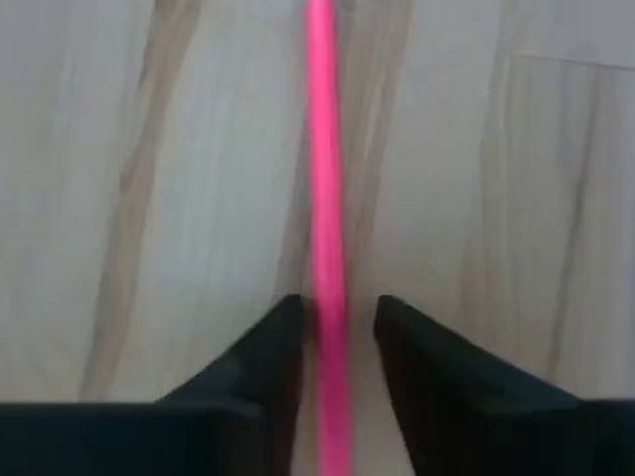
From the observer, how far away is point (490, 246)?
0.094 m

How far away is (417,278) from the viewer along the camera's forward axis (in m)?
0.095

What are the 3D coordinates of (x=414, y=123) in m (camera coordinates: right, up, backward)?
(0.021, 0.025, -0.096)

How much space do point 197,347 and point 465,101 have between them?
0.268 ft

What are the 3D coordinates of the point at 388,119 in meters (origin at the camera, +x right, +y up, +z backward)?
(0.016, 0.026, -0.096)

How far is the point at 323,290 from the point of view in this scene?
0.312 ft

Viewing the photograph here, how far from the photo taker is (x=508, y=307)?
9.4 centimetres

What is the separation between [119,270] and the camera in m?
0.099

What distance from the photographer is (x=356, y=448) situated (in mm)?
95

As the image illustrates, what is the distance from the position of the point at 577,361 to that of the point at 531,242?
0.089 ft

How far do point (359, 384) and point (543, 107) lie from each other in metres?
0.073

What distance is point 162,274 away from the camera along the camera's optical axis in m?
0.098

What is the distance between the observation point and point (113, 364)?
0.323 feet

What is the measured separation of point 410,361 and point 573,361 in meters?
0.039
